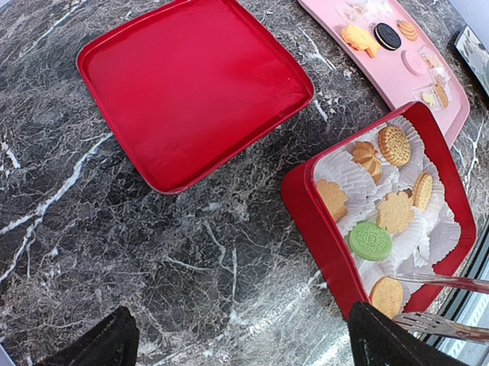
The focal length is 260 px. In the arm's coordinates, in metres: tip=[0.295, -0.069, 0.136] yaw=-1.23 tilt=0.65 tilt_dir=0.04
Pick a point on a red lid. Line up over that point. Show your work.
Red lid: at (191, 80)
Where the gripper would land: (211, 276)
Offset right in the image ~ -0.022 m
Offset up in the image ~ 0.178 m
Image right, in the arm's axes = (cos(yaw), sin(yaw)) = (cos(-1.23), sin(-1.23)) = (0.334, -0.942)
Image up, in the arm's axes = (-sin(yaw), cos(yaw)) = (0.942, 0.334)
Move = offset right * image right + offset up * image up = -0.022 * (0.334, -0.942) + 0.178 * (0.942, 0.334) = (0.160, 0.080) m
Target = tip + move = (0.295, -0.069) + (0.160, 0.080) = (0.455, 0.011) m
Length of the move = sqrt(0.160**2 + 0.080**2) = 0.179 m
Lined up already (within 0.02 m)? 0.179 >= 0.02, so no
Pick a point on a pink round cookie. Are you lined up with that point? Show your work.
Pink round cookie: at (413, 61)
Where the gripper would land: (211, 276)
Offset right in the image ~ 0.297 m
Offset up in the image ~ 0.275 m
Image right, in the arm's axes = (cos(yaw), sin(yaw)) = (cos(-1.23), sin(-1.23)) = (0.334, -0.942)
Image up, in the arm's axes = (-sin(yaw), cos(yaw)) = (0.942, 0.334)
Move = offset right * image right + offset up * image up = 0.297 * (0.334, -0.942) + 0.275 * (0.942, 0.334) = (0.358, -0.188) m
Target = tip + move = (0.295, -0.069) + (0.358, -0.188) = (0.653, -0.257) m
Length of the move = sqrt(0.358**2 + (-0.188)**2) = 0.404 m
Lined up (within 0.02 m)? 0.404 >= 0.02, so no
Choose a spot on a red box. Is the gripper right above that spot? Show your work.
Red box: at (316, 225)
Where the gripper would land: (211, 276)
Offset right in the image ~ 0.076 m
Offset up in the image ~ 0.041 m
Image right, in the arm's axes = (cos(yaw), sin(yaw)) = (cos(-1.23), sin(-1.23)) = (0.334, -0.942)
Image up, in the arm's axes = (-sin(yaw), cos(yaw)) = (0.942, 0.334)
Move = offset right * image right + offset up * image up = 0.076 * (0.334, -0.942) + 0.041 * (0.942, 0.334) = (0.064, -0.058) m
Target = tip + move = (0.295, -0.069) + (0.064, -0.058) = (0.359, -0.127) m
Length of the move = sqrt(0.064**2 + (-0.058)**2) = 0.086 m
Lined up (within 0.02 m)? 0.086 >= 0.02, so no
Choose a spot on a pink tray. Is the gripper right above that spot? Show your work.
Pink tray: at (386, 72)
Where the gripper would land: (211, 276)
Offset right in the image ~ 0.226 m
Offset up in the image ~ 0.236 m
Image right, in the arm's axes = (cos(yaw), sin(yaw)) = (cos(-1.23), sin(-1.23)) = (0.334, -0.942)
Image up, in the arm's axes = (-sin(yaw), cos(yaw)) = (0.942, 0.334)
Move = offset right * image right + offset up * image up = 0.226 * (0.334, -0.942) + 0.236 * (0.942, 0.334) = (0.298, -0.134) m
Target = tip + move = (0.295, -0.069) + (0.298, -0.134) = (0.593, -0.203) m
Length of the move = sqrt(0.298**2 + (-0.134)**2) = 0.327 m
Lined up (within 0.02 m)? 0.327 >= 0.02, so no
